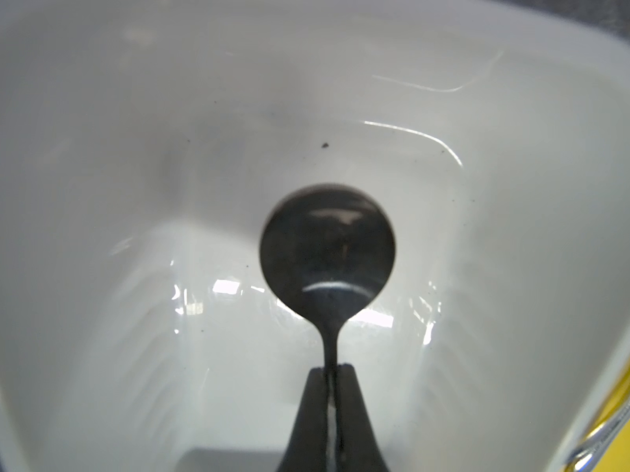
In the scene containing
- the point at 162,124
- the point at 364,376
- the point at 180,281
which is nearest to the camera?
the point at 162,124

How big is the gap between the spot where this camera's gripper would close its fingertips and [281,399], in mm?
77

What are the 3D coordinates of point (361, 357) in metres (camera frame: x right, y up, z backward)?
(0.027, -0.065, -0.152)

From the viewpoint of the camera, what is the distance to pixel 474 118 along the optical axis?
4.25 inches

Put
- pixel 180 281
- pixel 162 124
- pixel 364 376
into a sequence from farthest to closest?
pixel 364 376 → pixel 180 281 → pixel 162 124

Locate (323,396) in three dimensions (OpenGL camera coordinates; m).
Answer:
(0.003, -0.044, -0.078)

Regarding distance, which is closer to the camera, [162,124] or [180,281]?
[162,124]

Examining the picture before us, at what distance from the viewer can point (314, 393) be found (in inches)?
3.15

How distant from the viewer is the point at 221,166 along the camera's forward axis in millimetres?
111

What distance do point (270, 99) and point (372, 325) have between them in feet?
0.376

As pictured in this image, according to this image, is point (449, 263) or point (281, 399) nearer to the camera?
point (449, 263)

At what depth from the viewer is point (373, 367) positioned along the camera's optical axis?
15.5 centimetres

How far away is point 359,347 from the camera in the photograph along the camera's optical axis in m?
0.149

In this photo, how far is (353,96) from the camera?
0.340 ft

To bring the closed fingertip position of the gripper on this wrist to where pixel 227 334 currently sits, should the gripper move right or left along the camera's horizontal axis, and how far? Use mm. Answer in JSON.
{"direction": "left", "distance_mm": 47}

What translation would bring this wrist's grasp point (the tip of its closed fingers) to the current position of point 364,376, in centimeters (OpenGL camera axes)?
(2.6, -2.8, -6.2)

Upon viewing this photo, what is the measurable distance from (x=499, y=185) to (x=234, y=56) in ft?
0.406

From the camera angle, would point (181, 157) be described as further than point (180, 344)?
No

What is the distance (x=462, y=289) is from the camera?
0.140 metres

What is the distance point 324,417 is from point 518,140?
0.416ft

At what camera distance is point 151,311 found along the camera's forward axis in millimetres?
128

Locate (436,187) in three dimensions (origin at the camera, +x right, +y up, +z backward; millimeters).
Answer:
(56, 21, -119)

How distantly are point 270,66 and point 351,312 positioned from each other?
8.8 cm

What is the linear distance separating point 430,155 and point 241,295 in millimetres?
106

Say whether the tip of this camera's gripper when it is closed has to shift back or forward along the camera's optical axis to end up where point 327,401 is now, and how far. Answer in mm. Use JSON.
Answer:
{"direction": "back", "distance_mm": 18}

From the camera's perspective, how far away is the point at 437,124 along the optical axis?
0.356 feet

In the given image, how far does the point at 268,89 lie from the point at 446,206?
9.1 cm
